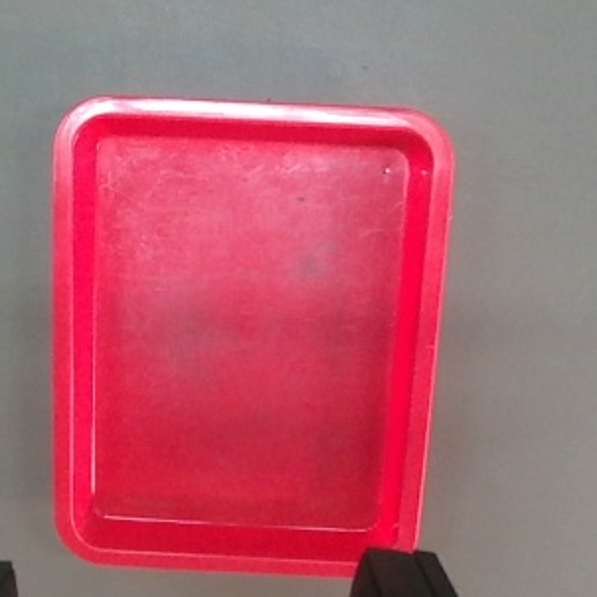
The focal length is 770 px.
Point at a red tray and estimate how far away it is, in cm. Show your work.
Location: (248, 250)
Endpoints: (234, 571), (256, 103)
Apparent size = sqrt((256 - 234)^2 + (571 - 103)^2) = 469 px
True size ≈ 33.5 cm
Depth = focal length * true size / apparent size = 770 * 33.5 / 469 = 55.0 cm
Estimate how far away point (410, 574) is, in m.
0.144
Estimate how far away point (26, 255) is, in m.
0.552
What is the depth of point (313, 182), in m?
0.535
